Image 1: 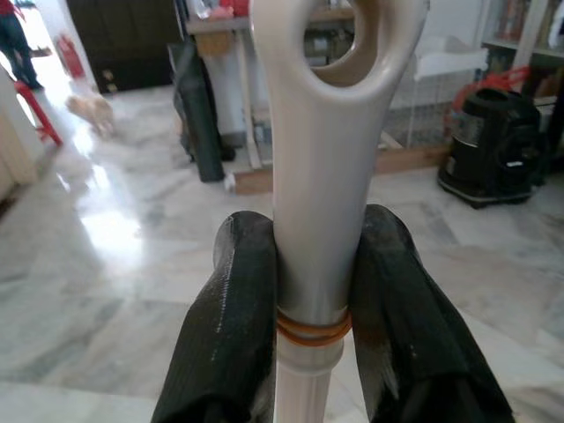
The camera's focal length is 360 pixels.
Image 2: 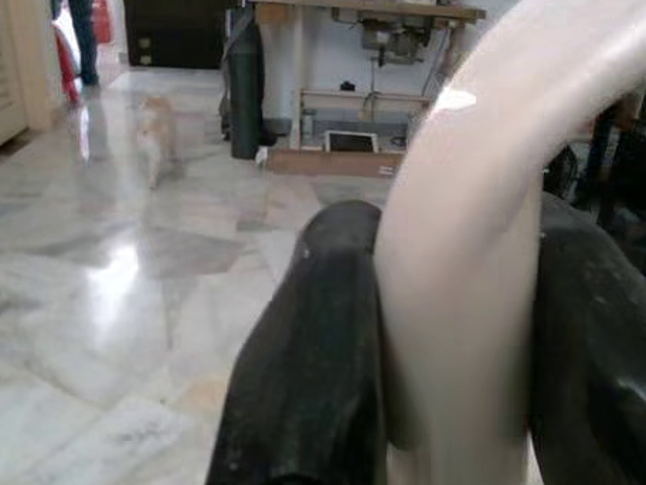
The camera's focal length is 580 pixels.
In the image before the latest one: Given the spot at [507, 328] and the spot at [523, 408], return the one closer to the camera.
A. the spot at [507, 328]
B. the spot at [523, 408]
B
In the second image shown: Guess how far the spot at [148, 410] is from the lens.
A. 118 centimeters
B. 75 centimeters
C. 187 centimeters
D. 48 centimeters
A
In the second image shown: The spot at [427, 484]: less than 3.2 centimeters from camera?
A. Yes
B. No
B
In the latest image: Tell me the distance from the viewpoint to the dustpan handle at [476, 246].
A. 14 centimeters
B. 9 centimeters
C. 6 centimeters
C
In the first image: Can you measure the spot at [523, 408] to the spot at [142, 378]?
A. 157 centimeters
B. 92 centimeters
B
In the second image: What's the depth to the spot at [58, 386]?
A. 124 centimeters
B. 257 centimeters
A
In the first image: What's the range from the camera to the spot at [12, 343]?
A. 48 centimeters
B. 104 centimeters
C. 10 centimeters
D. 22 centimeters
B
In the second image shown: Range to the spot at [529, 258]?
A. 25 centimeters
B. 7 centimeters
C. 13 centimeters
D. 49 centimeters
B
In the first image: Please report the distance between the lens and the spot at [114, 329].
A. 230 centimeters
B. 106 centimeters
B
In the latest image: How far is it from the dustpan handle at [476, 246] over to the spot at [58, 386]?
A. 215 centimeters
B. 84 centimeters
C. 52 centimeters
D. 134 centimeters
D
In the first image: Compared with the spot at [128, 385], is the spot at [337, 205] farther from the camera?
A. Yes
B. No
B
